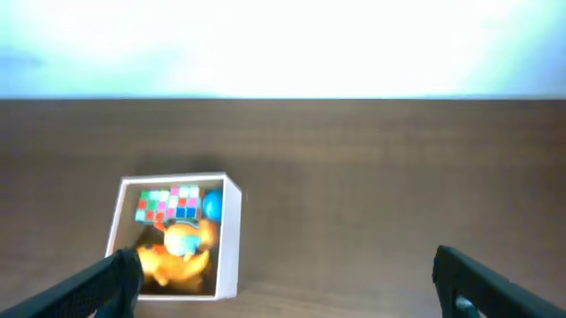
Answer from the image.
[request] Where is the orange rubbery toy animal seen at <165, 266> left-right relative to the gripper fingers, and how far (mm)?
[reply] left 187 millimetres
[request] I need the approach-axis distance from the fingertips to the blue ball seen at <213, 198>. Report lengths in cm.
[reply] around 35.8 centimetres
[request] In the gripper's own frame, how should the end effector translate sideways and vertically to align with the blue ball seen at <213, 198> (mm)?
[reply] left 120 millimetres, down 204 millimetres
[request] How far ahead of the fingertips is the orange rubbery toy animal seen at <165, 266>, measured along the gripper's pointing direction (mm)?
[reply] around 273 millimetres
